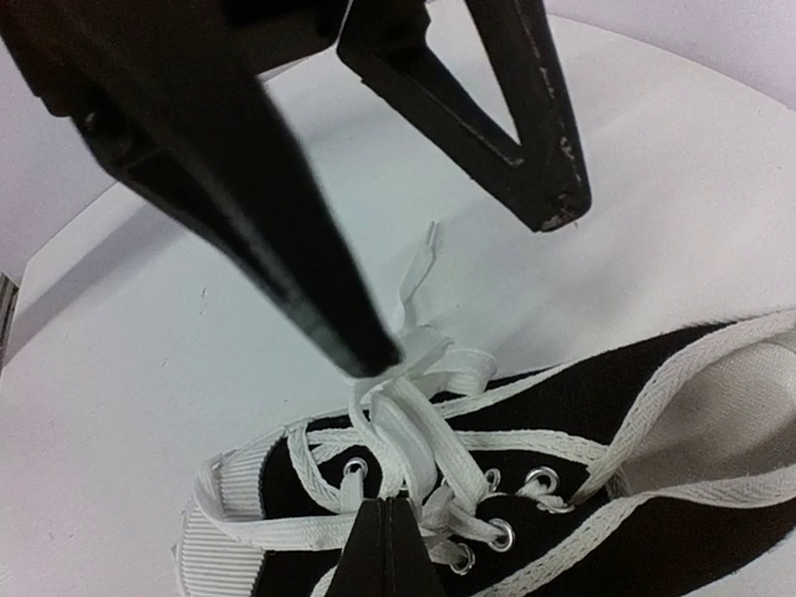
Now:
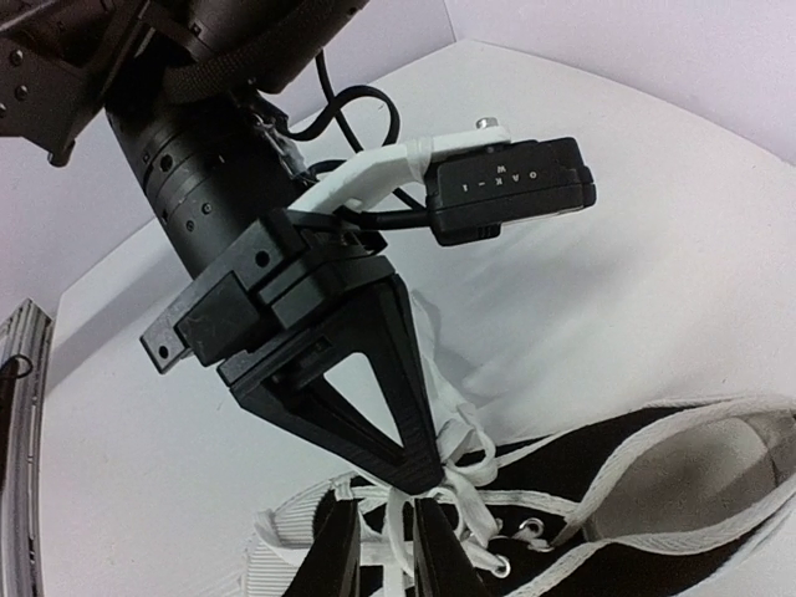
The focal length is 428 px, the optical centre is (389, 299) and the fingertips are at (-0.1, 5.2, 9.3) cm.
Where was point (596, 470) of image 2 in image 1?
[631, 400]
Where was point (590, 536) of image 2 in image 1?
[616, 494]
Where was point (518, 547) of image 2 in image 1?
[523, 508]
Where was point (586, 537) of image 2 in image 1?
[611, 496]
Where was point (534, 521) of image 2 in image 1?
[545, 472]
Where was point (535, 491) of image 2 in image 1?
[547, 431]
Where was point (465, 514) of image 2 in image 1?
[443, 465]
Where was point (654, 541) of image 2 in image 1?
[716, 491]
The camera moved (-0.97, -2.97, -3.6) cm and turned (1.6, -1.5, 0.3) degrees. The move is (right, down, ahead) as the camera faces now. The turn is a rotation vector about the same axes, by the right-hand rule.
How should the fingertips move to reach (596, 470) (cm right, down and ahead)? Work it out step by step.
Same point in image 1: (631, 400)
Lens distortion: too large to triangulate
Depth ≈ 12.5 cm
Right of the camera ≈ 7.0 cm
Down from the camera ≈ 5.8 cm
From the fingertips = (right, down, depth) - fingertips = (7.0, 5.8, 12.5) - (-0.1, 5.2, 9.3) = (7.1, 0.6, 3.2) cm
If I closed now, would that point be between the fingertips? no
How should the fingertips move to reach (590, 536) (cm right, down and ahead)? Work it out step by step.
Same point in image 1: (616, 494)
Lens distortion: too large to triangulate
Depth ≈ 11.5 cm
Right of the camera ≈ 6.6 cm
Down from the camera ≈ 7.8 cm
From the fingertips = (right, down, depth) - fingertips = (6.6, 7.8, 11.5) - (-0.1, 5.2, 9.3) = (6.7, 2.6, 2.2) cm
If I closed now, would that point be between the fingertips? no
